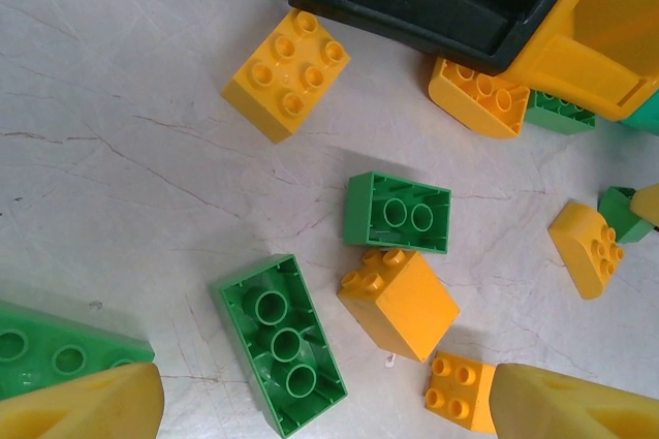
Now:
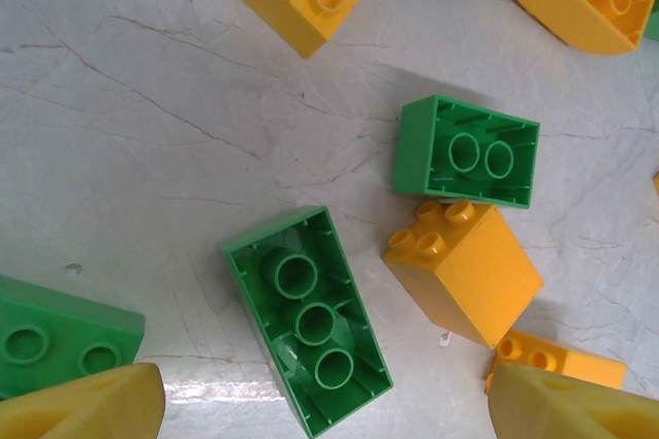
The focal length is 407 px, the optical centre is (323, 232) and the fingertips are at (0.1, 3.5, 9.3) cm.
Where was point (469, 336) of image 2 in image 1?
[406, 354]
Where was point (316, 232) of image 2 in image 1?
[286, 274]
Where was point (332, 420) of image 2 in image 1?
[300, 423]
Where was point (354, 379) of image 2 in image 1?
[317, 392]
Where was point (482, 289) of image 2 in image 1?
[412, 315]
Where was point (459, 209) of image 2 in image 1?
[392, 254]
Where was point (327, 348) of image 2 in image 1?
[296, 364]
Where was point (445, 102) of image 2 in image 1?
[379, 176]
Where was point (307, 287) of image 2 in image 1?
[280, 316]
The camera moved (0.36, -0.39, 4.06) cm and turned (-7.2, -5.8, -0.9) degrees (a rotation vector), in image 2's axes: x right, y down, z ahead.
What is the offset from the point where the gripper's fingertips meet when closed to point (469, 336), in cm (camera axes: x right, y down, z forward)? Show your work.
In image 1: (406, 354)
Lens distortion: small
Corrected for the turn = (406, 354) rotated by (7.2, 5.8, 0.9) degrees = (445, 304)
Disparity in y = 304 - 336 = -32 px
Pixels from centre = 304 - 232 = 72 px
Depth = (focal length · move down - pixels from centre · move ahead) / disparity = (407 · (-0.39) - 72 · 4.06) / (-32) = (-158.73 - 292.32) / (-32) = -451.05 / (-32) = 14.1 cm
Right of the camera = (x - centre x) · depth / focal length = (469 - 323) · 14.1 / 407 = 5.1 cm
Down from the camera = (y - centre y) · depth / focal length = (336 - 232) · 14.1 / 407 = 3.6 cm
Offset = (right, down, depth) - fingertips = (5.1, 3.6, 14.1) - (0.1, 3.5, 9.3) = (5.0, 0.1, 4.8) cm
Between the fingers? no
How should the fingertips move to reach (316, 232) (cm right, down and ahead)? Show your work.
In image 1: (286, 274)
Lens distortion: small
Corrected for the turn = (286, 274) rotated by (7.2, 5.8, 0.9) degrees = (327, 222)
Disparity in x = 327 - 316 = 11 px
Pixels from centre = 327 - 323 = 4 px
Depth = (focal length · move right - pixels from centre · move ahead) / disparity = (407 · 0.36 - 4 · 4.06) / 11 = (146.52 - 16.24) / 11 = 130.28 / 11 = 11.8 cm
Right of the camera = (x - centre x) · depth / focal length = (316 - 323) · 11.8 / 407 = -0.2 cm
Down from the camera = (y - centre y) · depth / focal length = (232 - 232) · 11.8 / 407 = 0.0 cm
Offset = (right, down, depth) - fingertips = (-0.2, 0.0, 11.8) - (0.1, 3.5, 9.3) = (-0.3, -3.5, 2.5) cm
Between the fingers? no
